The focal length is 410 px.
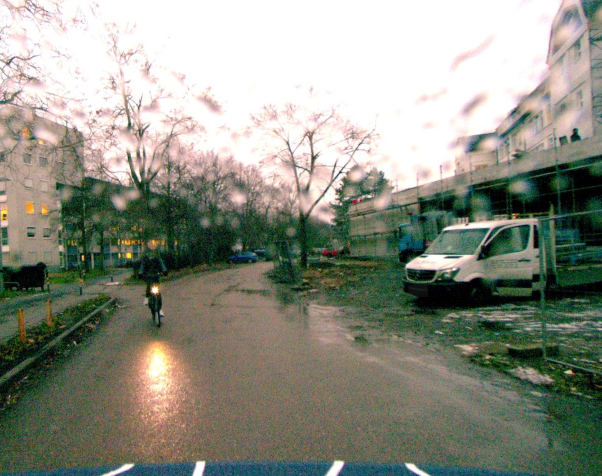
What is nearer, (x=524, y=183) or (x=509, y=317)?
(x=509, y=317)

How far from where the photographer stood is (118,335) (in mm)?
8021

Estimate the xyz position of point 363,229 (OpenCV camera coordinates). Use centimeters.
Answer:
(545, -69, 4275)

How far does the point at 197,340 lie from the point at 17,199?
155 feet

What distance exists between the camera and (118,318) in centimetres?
1016

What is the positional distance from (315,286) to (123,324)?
10.4 meters

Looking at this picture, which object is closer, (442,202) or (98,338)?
(98,338)

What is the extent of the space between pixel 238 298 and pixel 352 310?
4450 mm

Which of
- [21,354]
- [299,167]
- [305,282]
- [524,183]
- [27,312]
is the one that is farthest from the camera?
[524,183]

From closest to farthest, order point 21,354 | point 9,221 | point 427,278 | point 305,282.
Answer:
point 21,354 < point 427,278 < point 305,282 < point 9,221

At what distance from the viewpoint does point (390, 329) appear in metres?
9.34

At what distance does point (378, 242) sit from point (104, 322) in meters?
32.9

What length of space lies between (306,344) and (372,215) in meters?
34.1

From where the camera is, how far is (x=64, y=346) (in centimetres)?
642

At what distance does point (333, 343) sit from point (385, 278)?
42.9 ft

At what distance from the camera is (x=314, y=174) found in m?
25.4

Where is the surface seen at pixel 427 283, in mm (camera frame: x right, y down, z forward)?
(3217, 1280, 12227)

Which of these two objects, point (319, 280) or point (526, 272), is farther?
point (319, 280)

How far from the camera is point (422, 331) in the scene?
912 centimetres

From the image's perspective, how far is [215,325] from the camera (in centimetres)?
942

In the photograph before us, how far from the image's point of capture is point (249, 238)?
61190 millimetres

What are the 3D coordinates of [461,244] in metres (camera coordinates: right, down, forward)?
(4.62, 0.24, 14.13)

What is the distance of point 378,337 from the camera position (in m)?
8.36
